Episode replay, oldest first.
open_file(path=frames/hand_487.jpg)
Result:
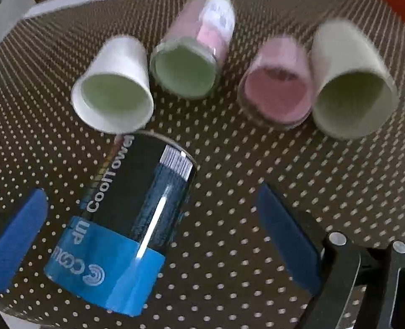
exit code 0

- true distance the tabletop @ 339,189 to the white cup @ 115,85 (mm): 225
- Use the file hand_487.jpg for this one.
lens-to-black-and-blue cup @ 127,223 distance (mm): 137
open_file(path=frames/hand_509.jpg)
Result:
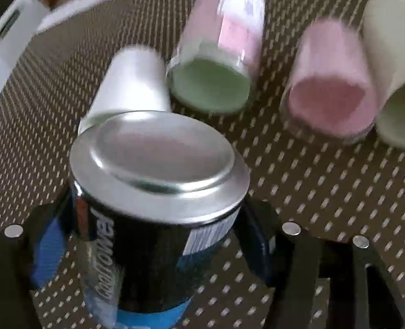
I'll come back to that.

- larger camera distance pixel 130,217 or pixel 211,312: pixel 211,312
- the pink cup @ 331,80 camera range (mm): 129
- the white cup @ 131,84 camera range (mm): 180
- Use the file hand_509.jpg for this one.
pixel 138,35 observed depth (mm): 306
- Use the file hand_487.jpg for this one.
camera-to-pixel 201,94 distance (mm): 248
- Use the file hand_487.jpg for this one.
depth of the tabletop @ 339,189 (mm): 202
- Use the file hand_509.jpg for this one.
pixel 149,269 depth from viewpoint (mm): 83
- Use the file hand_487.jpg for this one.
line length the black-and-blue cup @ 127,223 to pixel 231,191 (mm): 98
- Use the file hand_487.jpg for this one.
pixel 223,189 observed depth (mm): 211
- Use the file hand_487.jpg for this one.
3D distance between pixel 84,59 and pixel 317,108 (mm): 302
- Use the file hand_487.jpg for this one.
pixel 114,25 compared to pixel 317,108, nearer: pixel 317,108
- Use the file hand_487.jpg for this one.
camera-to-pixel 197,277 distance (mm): 176
